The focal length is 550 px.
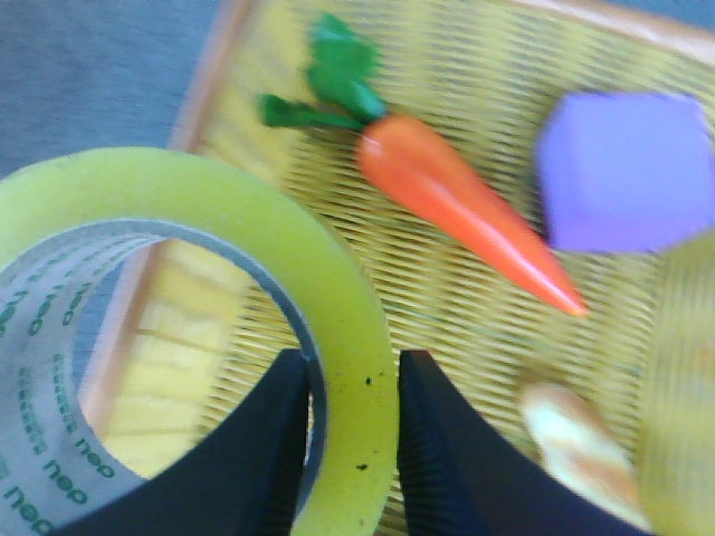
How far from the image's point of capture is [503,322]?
0.299 metres

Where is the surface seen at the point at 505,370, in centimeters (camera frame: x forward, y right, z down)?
(29.2, 8.0, 6.1)

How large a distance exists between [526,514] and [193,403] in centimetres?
23.9

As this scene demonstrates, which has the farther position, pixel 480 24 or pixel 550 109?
pixel 550 109

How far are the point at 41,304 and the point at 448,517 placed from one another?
9.9cm

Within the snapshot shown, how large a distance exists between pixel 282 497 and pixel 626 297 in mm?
274

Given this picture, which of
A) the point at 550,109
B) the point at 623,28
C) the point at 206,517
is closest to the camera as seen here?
the point at 206,517

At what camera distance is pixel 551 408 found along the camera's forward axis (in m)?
0.264

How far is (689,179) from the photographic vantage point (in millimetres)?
254

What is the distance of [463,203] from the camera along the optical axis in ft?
0.929

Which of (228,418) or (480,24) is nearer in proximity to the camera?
(228,418)

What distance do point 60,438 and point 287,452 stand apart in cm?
8.0

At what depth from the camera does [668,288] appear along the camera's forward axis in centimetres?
29.7

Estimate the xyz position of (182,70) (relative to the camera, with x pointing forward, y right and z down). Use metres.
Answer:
(0.348, -0.108, -0.116)

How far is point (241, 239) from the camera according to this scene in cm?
9.8

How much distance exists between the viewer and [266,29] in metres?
0.279

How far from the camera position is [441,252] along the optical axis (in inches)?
12.09

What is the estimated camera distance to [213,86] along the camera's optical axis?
0.851ft

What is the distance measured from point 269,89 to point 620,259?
0.211 meters

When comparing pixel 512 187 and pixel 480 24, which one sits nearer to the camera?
pixel 480 24

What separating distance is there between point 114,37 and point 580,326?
1.089 feet

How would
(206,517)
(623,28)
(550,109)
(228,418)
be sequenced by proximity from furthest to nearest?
(550,109) → (623,28) → (228,418) → (206,517)

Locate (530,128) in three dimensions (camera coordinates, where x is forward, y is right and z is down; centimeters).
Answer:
(31.5, 10.1, -7.2)
